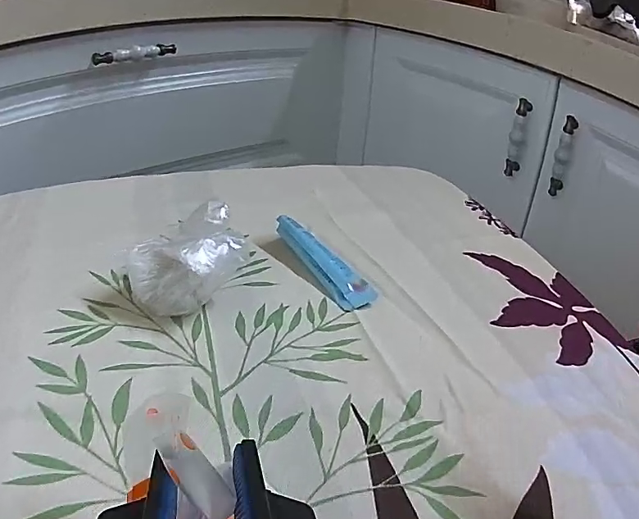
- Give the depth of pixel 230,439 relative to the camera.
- roughly 18.9 centimetres
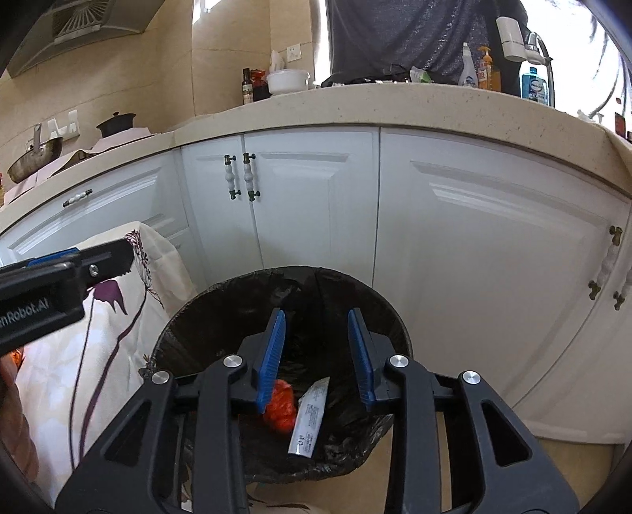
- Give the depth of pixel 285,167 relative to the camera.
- roughly 47.9 centimetres
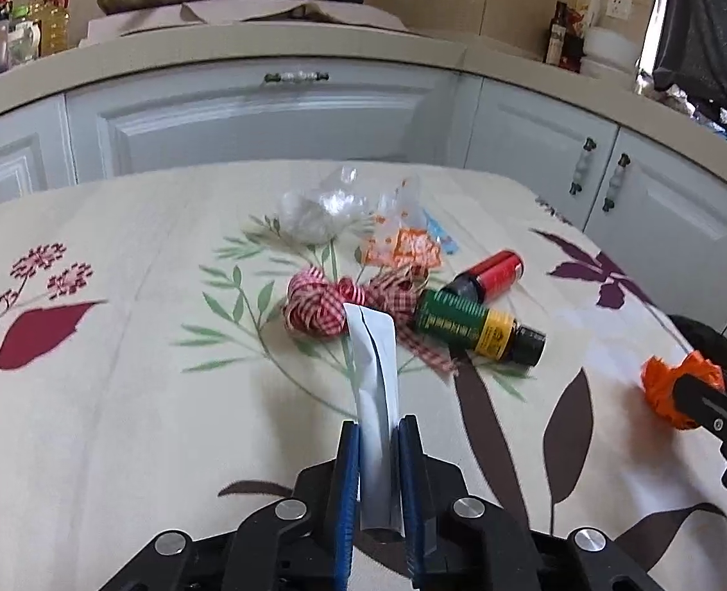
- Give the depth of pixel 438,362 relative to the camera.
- roughly 19.3 centimetres
